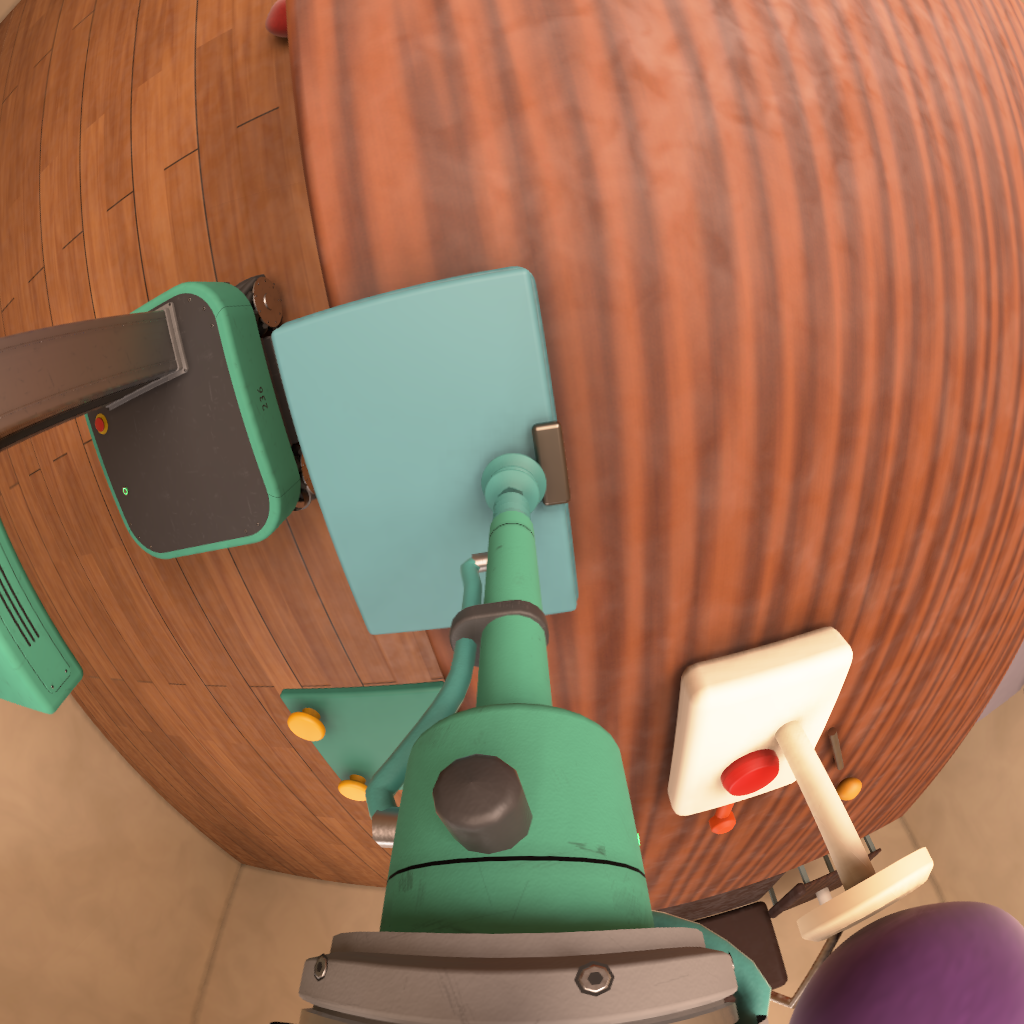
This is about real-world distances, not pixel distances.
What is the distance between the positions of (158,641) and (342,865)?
6.495 feet

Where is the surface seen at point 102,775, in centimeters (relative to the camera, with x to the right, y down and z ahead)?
(-245.4, 157.9, 155.1)

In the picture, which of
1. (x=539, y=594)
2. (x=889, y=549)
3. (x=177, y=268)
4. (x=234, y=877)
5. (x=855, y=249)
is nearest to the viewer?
(x=539, y=594)

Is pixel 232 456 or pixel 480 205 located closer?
pixel 480 205

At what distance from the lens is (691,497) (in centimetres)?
27.9

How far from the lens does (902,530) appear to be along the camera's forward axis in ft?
0.963

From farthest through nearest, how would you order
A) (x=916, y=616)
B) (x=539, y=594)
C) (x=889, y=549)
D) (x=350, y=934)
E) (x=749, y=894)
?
(x=749, y=894), (x=916, y=616), (x=889, y=549), (x=539, y=594), (x=350, y=934)

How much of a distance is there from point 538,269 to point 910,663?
58.6cm

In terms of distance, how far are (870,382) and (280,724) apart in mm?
1906

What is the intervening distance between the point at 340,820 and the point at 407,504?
2357 mm

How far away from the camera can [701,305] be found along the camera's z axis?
228 mm

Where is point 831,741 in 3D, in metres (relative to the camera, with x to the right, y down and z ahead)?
(0.397, 0.285, 0.409)

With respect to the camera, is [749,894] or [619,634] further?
[749,894]

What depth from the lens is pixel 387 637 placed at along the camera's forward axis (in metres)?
1.243

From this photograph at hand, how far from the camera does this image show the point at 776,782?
0.366 m

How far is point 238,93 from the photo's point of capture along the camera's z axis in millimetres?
600

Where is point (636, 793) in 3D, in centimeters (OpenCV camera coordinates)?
(14.3, 32.4, 43.4)

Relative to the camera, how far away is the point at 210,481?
75.5 cm

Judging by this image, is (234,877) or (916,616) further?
(234,877)

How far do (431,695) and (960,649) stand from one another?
0.683 meters

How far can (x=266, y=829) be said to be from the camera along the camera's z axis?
1.951m

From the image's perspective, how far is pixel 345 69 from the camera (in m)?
0.160

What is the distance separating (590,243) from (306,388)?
0.561ft
